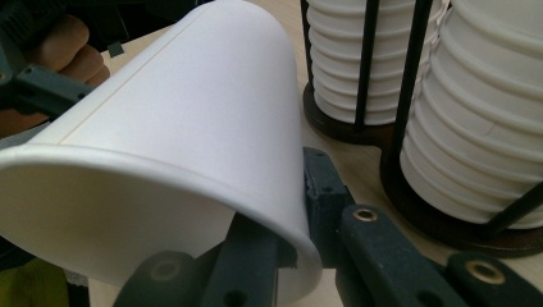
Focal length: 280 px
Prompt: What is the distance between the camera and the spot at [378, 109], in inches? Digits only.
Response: 7.8

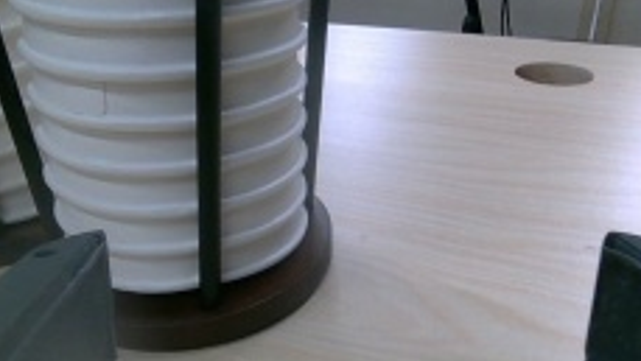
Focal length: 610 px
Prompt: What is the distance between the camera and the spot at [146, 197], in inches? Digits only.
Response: 6.7

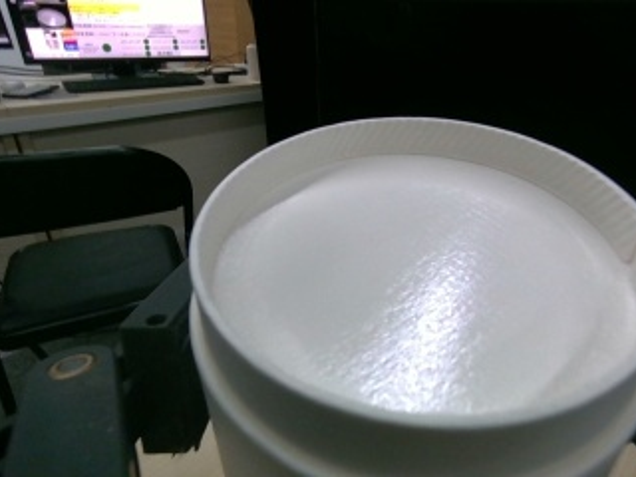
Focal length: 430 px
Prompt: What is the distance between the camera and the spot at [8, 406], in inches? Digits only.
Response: 41.0

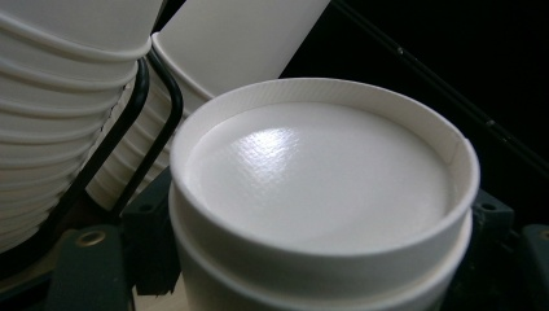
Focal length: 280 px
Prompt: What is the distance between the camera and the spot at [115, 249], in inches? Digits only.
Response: 2.4

